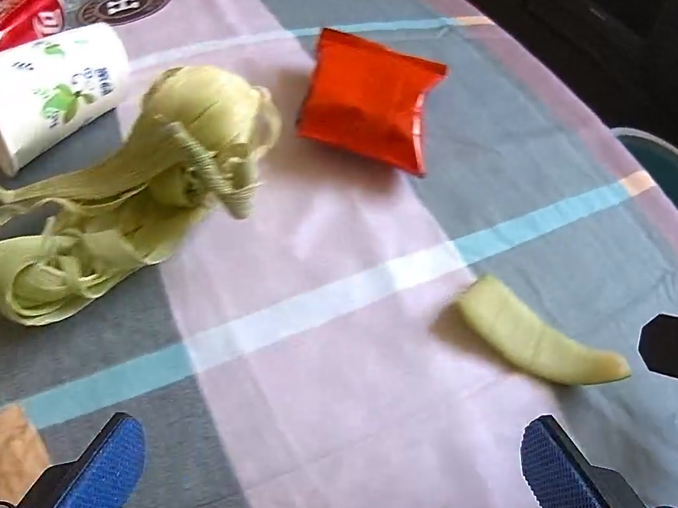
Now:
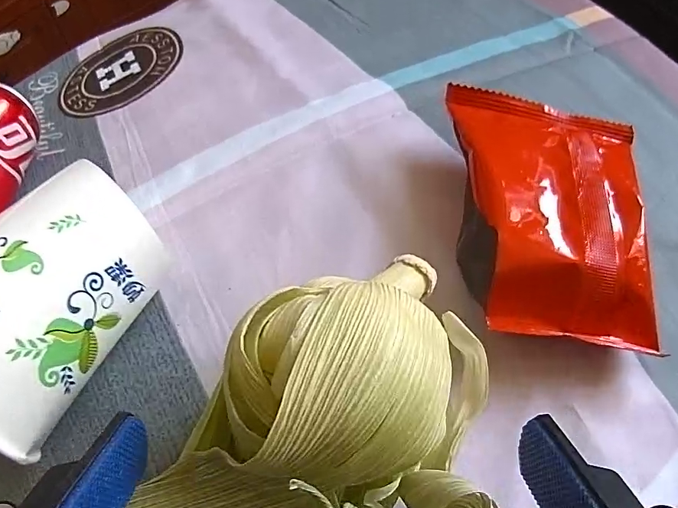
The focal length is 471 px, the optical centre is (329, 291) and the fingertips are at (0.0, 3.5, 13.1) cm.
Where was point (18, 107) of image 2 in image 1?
[56, 4]
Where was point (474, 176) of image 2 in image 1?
[314, 67]
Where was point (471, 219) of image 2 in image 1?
[308, 92]
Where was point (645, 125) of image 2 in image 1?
[477, 83]
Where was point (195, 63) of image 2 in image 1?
[175, 7]
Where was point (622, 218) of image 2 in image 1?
[403, 96]
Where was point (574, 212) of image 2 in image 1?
[370, 89]
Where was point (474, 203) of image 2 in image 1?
[311, 82]
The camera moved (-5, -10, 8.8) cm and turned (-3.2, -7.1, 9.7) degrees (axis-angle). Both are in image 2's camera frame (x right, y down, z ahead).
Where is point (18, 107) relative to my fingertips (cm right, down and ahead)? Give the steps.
In image 1: (56, 4)
Lens distortion: too large to triangulate
Depth ≈ 17.8 cm
Right of the camera ≈ -15.0 cm
Down from the camera ≈ -8.9 cm
Offset = (right, down, depth) - fingertips = (-15.0, -8.9, 17.8) - (0.0, 3.5, 13.1) = (-15.0, -12.4, 4.7) cm
Is that point where the fingertips would close? no
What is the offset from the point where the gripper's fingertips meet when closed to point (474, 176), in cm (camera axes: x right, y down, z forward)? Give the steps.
In image 1: (314, 67)
Lens distortion: too large to triangulate
Depth ≈ 15.0 cm
Right of the camera ≈ 4.9 cm
Down from the camera ≈ -3.9 cm
Offset = (right, down, depth) - fingertips = (4.9, -3.9, 15.0) - (0.0, 3.5, 13.1) = (4.9, -7.4, 1.9) cm
Is that point where the fingertips would close? no
